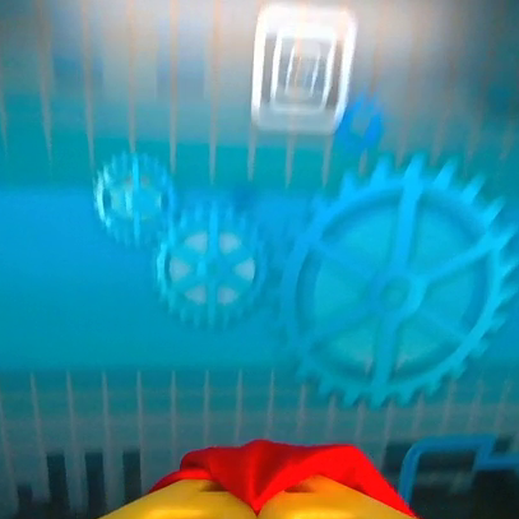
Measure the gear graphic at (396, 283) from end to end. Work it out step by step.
Real span ≈ 27.3 cm
Opposite edges: (338, 394), (454, 176)
Span in the image = √((454 - 338)² + (394 - 176)²) = 247 px
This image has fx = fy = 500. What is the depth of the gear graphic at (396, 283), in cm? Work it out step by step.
Depth = focal length · real span / span in the image = 500 · 27.3 / 247 = 55.3 cm
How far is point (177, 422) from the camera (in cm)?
57.4
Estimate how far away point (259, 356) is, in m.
0.558
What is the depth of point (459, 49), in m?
0.466
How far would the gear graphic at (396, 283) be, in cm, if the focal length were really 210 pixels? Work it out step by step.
Depth = focal length · real span / span in the image = 210 · 27.3 / 247 = 23.2 cm
